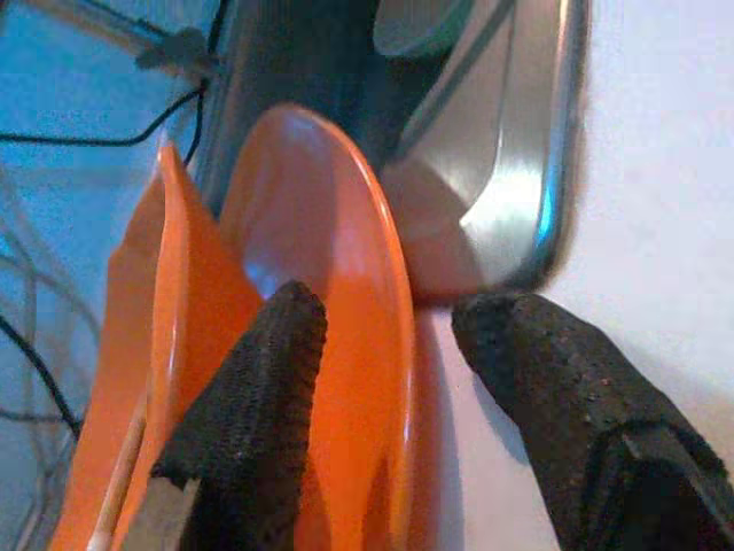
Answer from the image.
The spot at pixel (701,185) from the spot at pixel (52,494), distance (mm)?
544
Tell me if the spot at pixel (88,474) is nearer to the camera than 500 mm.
Yes
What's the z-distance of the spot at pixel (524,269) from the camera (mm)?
99
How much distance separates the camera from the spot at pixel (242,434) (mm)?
62
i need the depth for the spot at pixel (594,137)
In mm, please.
97
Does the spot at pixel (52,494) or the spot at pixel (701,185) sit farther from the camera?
spot at pixel (52,494)
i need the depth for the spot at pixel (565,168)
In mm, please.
101
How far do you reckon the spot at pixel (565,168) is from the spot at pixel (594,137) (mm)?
8
